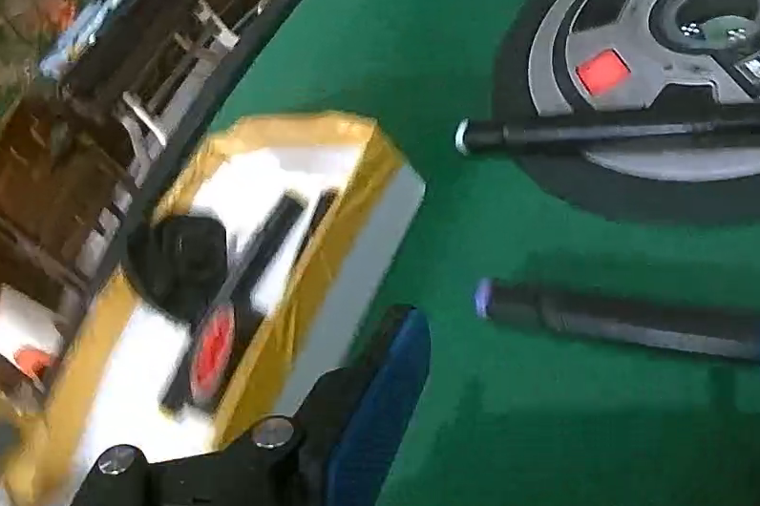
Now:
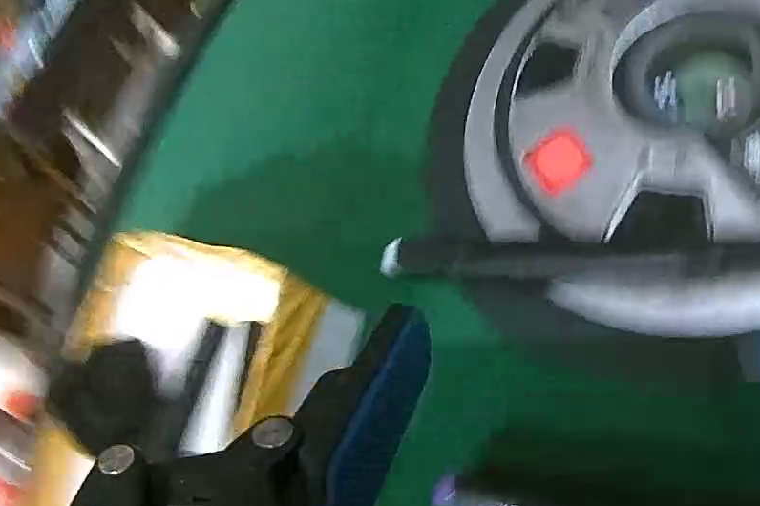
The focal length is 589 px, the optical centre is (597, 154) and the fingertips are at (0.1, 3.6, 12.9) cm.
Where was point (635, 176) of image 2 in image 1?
[661, 79]
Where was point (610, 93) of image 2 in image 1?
[647, 27]
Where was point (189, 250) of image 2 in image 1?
[286, 126]
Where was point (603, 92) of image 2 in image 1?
[642, 26]
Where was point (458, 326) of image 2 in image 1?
[510, 181]
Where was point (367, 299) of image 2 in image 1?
[434, 170]
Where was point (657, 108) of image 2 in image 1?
[683, 36]
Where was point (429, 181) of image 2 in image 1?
[496, 86]
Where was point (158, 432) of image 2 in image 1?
[220, 292]
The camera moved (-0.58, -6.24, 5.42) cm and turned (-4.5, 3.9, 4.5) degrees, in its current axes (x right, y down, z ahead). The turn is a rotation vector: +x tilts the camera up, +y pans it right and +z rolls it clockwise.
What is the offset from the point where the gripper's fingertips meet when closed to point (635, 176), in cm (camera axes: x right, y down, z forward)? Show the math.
Match in image 1: (661, 79)
Lens distortion: small
Without the rotation = (661, 79) rotated by (4.5, -3.9, -4.5) degrees = (613, 29)
Shift in y = 29 − 176 = -147 px
Pixels from centre = 29 − 154 = -125 px
Depth = (focal length × move down − pixels from centre × move ahead) / shift = (589 × (-6.24) − (-125) × 5.42) / (-147) = (-3675.36 − (-677.5)) / (-147) = -2997.86 / (-147) = 20.4 cm
Right of the camera = (x − centre x) × depth / focal length = (635 − 597) × 20.4 / 589 = 1.3 cm
Down from the camera = (y − centre y) × depth / focal length = (176 − 154) × 20.4 / 589 = 0.8 cm
Offset = (right, down, depth) − fingertips = (1.3, 0.8, 20.4) − (0.1, 3.6, 12.9) = (1.2, -2.8, 7.5) cm
Between the fingers? no
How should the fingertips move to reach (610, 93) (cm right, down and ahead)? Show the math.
Match in image 1: (647, 27)
Lens distortion: small
Without the rotation = (647, 27) rotated by (4.5, -3.9, -4.5) degrees = (595, -24)
Shift in y = -24 − 93 = -117 px
Pixels from centre = -24 − 154 = -178 px
Depth = (focal length × move down − pixels from centre × move ahead) / shift = (589 × (-6.24) − (-178) × 5.42) / (-117) = (-3675.36 − (-964.76)) / (-117) = -2710.6 / (-117) = 23.2 cm
Right of the camera = (x − centre x) × depth / focal length = (610 − 597) × 23.2 / 589 = 0.5 cm
Down from the camera = (y − centre y) × depth / focal length = (93 − 154) × 23.2 / 589 = -2.4 cm
Offset = (right, down, depth) − fingertips = (0.5, -2.4, 23.2) − (0.1, 3.6, 12.9) = (0.4, -6.0, 10.3) cm
Between the fingers? no
